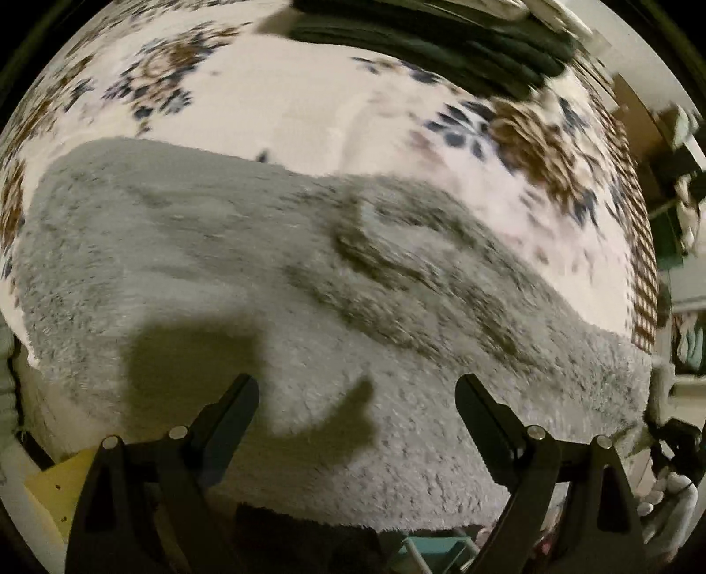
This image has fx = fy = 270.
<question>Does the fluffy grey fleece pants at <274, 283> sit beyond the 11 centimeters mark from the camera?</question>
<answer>yes</answer>
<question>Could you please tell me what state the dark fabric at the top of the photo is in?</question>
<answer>The dark fabric is folded and stacked in a pile.</answer>
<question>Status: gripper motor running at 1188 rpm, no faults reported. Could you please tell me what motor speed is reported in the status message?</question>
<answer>The reported motor speed is 1188 rpm.</answer>
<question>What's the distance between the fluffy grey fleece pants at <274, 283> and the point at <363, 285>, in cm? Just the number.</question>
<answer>6.1</answer>
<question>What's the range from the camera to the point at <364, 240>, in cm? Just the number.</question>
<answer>18.3</answer>
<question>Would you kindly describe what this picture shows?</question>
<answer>A fluffy grey piece of fabric lies spread over a floral-patterned cloth, with dark fabric at the top and two black grippers reaching in from the bottom.</answer>
